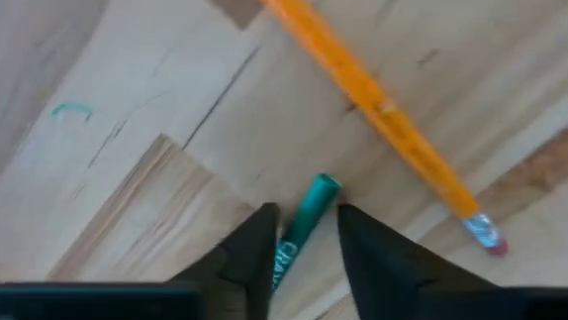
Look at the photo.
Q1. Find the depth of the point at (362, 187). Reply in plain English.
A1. Looks like 8.3 cm.

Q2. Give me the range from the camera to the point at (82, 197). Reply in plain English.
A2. 9.2 cm, roughly.

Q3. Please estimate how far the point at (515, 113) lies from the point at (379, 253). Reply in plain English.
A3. They're about 4.4 cm apart.

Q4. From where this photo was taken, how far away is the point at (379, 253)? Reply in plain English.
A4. 7.3 cm or so.

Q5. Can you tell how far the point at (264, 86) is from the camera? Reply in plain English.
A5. The camera is 7.4 cm from the point at (264, 86).

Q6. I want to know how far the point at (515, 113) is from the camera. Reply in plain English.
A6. Roughly 7.1 cm from the viewpoint.

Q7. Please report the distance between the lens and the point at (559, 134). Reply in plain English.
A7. Roughly 7.3 cm from the viewpoint.

